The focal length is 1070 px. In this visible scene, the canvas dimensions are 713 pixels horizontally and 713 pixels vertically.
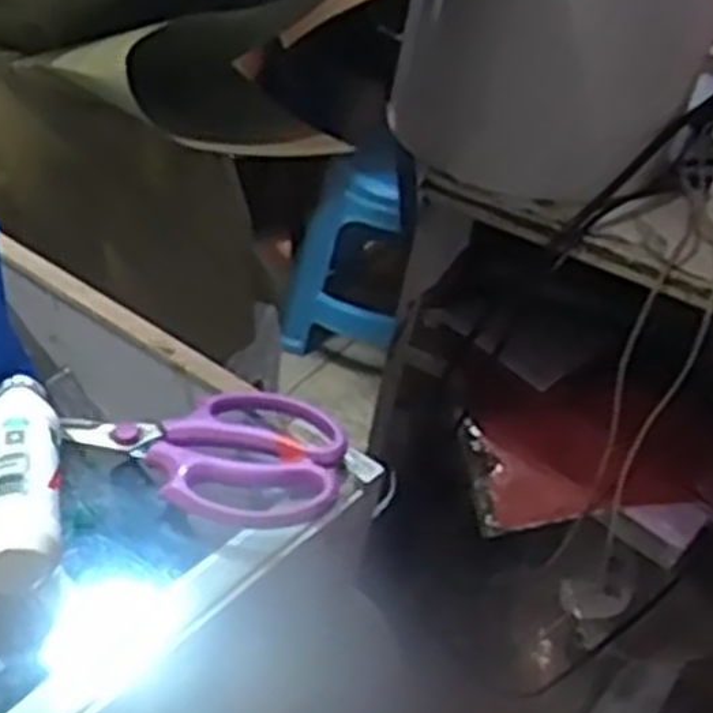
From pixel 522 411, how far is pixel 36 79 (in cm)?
46.8

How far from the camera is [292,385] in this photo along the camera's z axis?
1.796m

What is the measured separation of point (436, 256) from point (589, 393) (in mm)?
171

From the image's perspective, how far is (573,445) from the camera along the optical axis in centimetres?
88.6

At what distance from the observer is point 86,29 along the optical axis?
0.680 m

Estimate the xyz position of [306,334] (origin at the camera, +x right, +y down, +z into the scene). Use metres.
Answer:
(-0.091, -0.035, 1.908)

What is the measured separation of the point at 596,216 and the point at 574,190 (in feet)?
0.284

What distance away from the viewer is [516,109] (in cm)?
94.3

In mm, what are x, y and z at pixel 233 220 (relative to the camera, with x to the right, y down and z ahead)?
(-103, -110, 900)

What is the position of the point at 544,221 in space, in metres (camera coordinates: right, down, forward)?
(0.138, -0.098, 0.854)

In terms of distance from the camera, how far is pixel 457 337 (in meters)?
0.989

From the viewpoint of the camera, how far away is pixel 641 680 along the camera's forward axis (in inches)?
39.97

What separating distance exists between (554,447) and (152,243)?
1.181 feet

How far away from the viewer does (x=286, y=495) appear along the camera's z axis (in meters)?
0.513

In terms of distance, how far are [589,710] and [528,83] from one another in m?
0.570

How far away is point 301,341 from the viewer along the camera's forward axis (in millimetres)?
1909

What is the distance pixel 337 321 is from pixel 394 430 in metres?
0.814

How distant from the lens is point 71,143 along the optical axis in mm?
768
